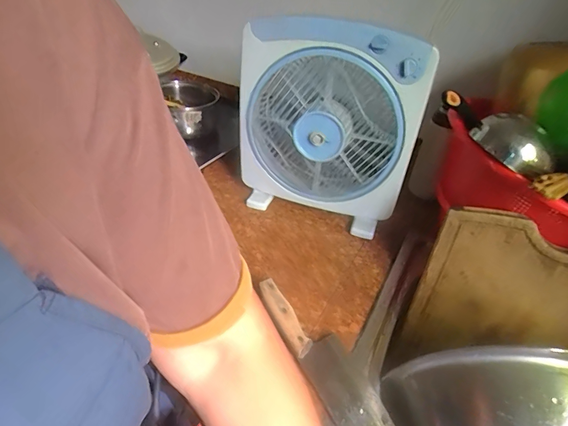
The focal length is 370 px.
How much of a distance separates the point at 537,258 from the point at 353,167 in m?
0.310

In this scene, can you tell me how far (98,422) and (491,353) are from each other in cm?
40.0

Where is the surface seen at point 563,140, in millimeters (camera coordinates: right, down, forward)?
(386, -100, 505)

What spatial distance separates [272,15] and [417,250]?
0.476 metres

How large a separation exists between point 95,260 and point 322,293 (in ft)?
1.514

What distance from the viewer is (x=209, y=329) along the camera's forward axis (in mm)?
223

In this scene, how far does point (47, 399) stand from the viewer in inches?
5.34

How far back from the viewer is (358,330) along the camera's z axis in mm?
538

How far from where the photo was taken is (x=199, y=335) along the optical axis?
223 millimetres

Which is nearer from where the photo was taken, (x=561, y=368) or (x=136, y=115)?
(x=136, y=115)

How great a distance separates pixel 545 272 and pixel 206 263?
476mm

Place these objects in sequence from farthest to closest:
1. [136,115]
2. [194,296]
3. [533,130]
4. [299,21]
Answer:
[299,21] > [533,130] > [194,296] > [136,115]

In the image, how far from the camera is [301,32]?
56.5 cm

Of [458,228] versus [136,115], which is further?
[458,228]

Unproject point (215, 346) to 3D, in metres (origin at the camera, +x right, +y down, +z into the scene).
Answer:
(-0.045, 0.087, 0.239)

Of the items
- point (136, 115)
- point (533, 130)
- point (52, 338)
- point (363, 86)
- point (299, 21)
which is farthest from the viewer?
point (363, 86)

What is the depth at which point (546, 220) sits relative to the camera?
482 mm

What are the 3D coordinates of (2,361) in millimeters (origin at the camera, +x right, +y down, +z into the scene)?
(-96, 51, 125)

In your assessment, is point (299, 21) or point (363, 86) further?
point (363, 86)

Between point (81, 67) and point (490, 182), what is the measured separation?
1.698ft

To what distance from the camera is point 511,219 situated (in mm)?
478

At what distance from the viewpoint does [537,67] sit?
1.766 feet

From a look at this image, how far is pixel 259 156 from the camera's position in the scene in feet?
2.315
